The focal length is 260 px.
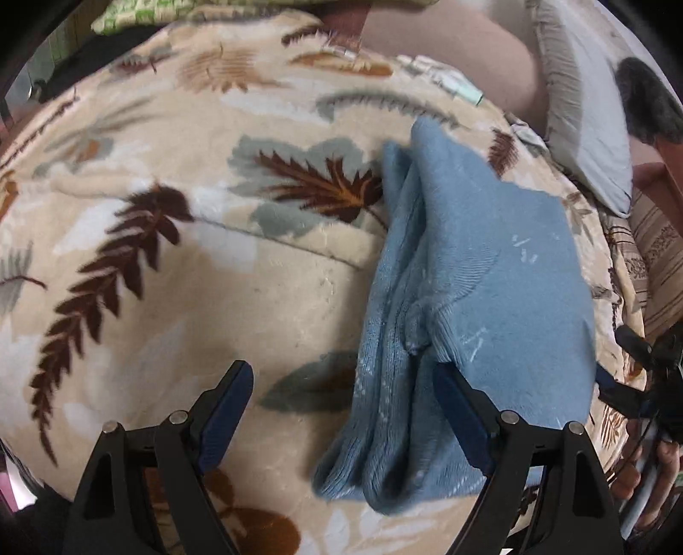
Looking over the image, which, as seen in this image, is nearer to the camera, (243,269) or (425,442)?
(425,442)

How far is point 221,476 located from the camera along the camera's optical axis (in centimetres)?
10.7

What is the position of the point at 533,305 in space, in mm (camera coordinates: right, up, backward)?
(129, -7, -141)

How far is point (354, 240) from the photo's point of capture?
0.537 feet

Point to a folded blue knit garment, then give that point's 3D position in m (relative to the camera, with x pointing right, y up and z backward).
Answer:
(483, 290), at (0.075, 0.002, -0.125)

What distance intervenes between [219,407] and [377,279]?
10.3 cm

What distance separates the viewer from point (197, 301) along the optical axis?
0.439ft

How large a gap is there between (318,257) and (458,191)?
3.96 inches

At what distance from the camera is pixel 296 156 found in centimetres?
19.1

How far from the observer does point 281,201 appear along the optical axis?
17.3cm

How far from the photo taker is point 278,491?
0.113 metres

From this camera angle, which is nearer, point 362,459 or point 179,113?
point 362,459

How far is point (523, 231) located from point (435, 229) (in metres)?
0.106

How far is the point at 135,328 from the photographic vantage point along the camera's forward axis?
0.117m

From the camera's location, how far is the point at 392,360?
0.392ft

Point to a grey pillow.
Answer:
(585, 124)

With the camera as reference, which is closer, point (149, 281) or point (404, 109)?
point (149, 281)

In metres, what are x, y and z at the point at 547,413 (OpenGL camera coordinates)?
(0.139, -0.080, -0.121)

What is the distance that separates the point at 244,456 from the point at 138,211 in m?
0.170

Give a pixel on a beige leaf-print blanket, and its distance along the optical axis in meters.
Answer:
[179, 265], 0.136 meters
